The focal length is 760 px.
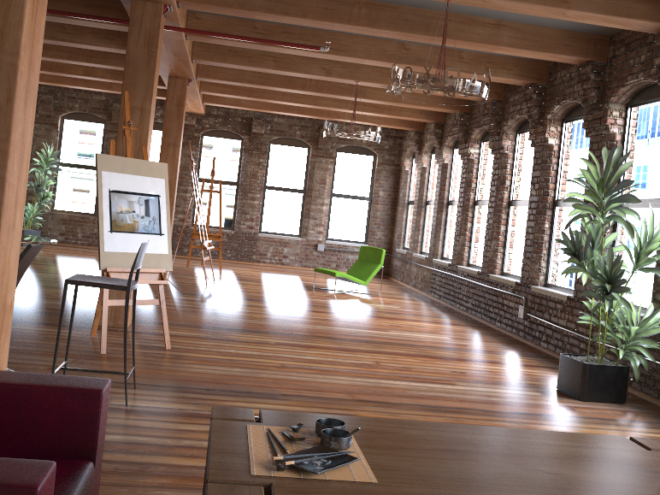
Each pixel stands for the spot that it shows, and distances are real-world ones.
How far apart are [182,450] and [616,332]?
164 inches

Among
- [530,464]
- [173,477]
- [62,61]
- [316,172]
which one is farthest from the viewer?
[316,172]

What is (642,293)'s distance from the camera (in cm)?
703

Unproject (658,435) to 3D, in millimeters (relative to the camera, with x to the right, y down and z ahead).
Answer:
(2276, 1299, 5320)

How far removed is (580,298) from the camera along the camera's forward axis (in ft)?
25.8

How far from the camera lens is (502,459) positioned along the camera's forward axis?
2.48 m

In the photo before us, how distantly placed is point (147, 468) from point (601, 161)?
5.79 meters

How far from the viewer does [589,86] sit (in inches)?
301

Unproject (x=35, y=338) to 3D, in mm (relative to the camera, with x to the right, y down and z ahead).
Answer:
(-2409, 746, 6232)

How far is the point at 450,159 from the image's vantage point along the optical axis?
1338 cm

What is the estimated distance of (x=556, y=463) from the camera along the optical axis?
8.21ft

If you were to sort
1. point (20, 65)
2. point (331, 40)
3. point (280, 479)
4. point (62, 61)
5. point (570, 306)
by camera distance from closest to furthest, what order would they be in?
1. point (280, 479)
2. point (20, 65)
3. point (570, 306)
4. point (331, 40)
5. point (62, 61)

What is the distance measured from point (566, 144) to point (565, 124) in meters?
0.26

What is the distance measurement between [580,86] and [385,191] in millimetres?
9138

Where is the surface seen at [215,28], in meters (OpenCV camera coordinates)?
(-1.31, -2.50, 8.52)

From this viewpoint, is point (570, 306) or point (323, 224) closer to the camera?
point (570, 306)

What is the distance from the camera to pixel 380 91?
11.8 metres

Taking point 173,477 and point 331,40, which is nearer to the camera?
point 173,477

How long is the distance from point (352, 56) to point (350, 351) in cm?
355

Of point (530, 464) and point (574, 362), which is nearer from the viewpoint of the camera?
point (530, 464)

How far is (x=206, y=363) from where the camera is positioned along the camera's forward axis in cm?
601

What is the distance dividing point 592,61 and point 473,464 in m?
6.23

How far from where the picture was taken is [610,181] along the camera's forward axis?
609 cm
